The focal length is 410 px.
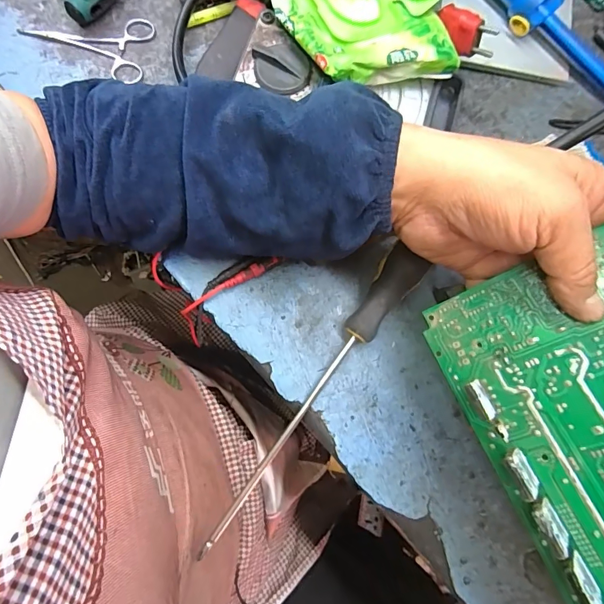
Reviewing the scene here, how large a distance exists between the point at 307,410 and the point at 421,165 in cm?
19.5

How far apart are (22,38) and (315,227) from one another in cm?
35.5

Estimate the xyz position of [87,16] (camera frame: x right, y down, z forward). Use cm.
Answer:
(-19.7, -26.3, 34.0)

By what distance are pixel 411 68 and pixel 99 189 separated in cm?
24.5

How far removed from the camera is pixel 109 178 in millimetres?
249

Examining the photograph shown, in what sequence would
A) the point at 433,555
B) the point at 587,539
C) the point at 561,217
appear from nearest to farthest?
the point at 561,217 < the point at 587,539 < the point at 433,555

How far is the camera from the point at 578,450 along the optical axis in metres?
0.244

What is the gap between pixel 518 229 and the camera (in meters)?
0.213

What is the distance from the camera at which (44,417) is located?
0.204m

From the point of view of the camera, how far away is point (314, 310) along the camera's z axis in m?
0.342

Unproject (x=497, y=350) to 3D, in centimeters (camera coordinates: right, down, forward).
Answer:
(11.5, 2.7, 26.4)

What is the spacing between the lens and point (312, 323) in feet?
1.116

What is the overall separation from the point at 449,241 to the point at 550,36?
11.79 inches

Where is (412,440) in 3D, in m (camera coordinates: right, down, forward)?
(0.081, 0.102, 0.335)

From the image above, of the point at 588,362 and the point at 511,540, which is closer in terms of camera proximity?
the point at 588,362

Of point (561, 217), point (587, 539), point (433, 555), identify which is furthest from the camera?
point (433, 555)

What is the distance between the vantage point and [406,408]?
1.108 ft

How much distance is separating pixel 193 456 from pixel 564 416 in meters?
0.263

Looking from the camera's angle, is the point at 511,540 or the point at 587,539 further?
the point at 511,540

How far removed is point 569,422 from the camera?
246 millimetres

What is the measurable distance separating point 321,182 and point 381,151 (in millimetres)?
35

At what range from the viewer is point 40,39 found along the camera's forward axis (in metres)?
0.348

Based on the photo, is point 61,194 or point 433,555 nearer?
point 61,194
